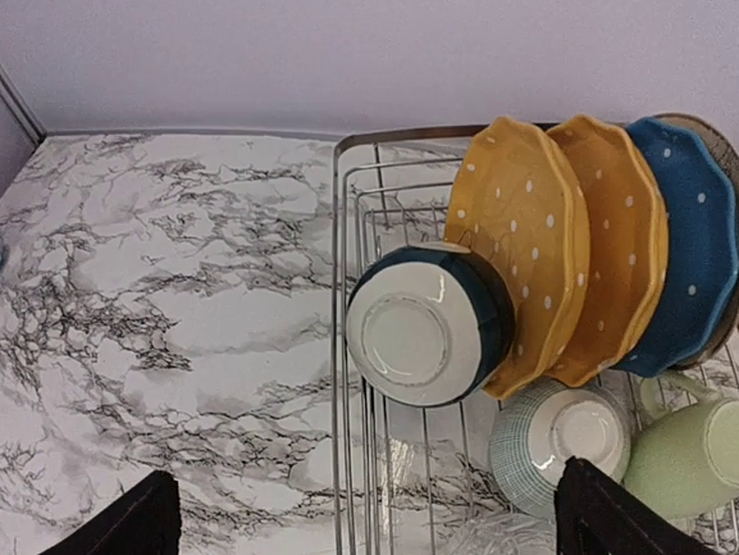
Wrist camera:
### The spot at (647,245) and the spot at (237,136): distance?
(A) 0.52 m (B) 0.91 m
(A) 0.52 m

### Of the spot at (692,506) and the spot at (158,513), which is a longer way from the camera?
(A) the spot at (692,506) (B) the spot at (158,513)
(A) the spot at (692,506)

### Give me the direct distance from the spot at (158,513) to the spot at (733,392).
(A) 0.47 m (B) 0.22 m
(A) 0.47 m

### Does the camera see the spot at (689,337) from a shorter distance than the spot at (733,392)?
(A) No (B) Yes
(B) Yes

